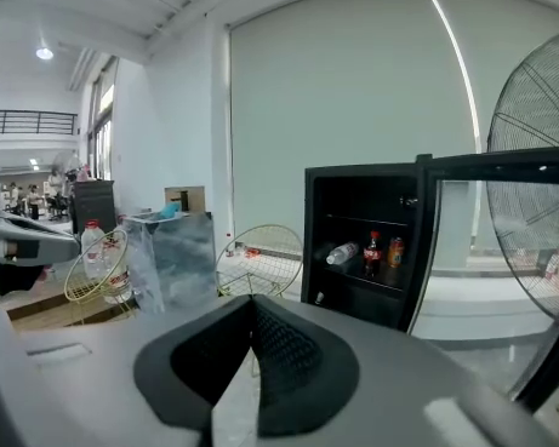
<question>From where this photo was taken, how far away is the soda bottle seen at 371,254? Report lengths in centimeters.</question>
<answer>65 cm</answer>
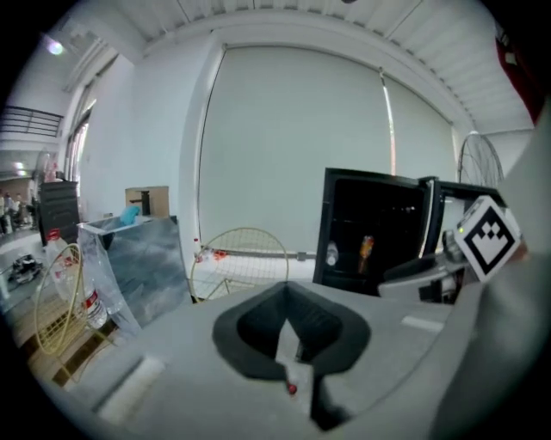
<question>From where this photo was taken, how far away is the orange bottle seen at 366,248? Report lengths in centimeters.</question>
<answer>62 cm</answer>
